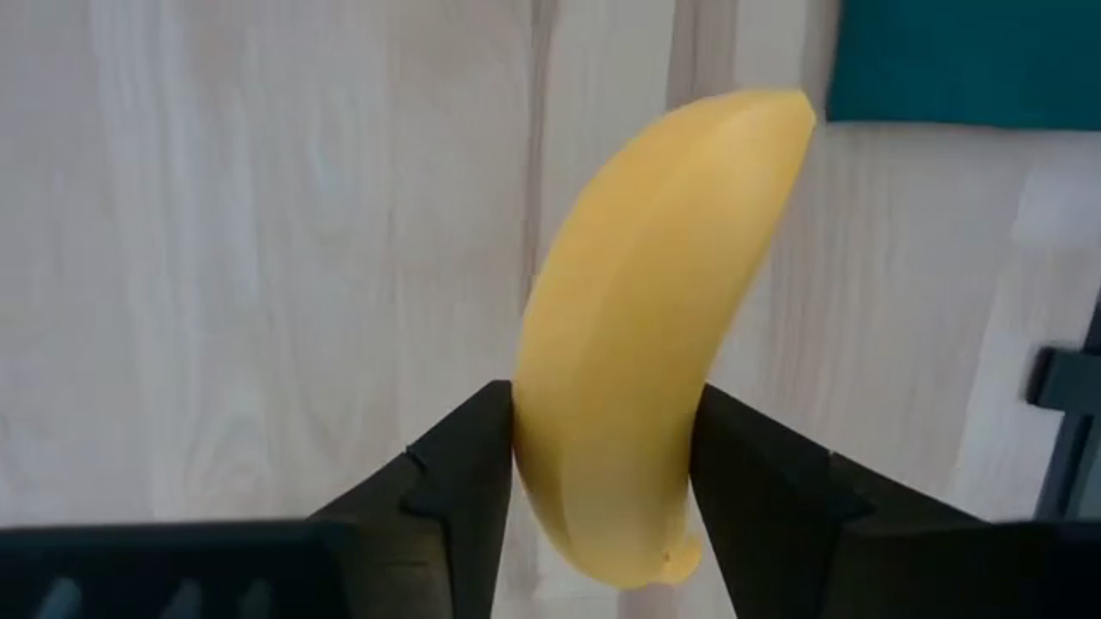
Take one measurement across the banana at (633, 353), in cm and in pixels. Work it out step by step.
Physical size: about 8.9 cm
Edges: (577, 567), (700, 99)
Size in the image = sqrt((700 - 577)^2 + (567 - 99)^2) = 484 px
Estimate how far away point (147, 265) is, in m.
0.195
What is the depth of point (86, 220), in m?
0.190
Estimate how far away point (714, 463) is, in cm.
9.0
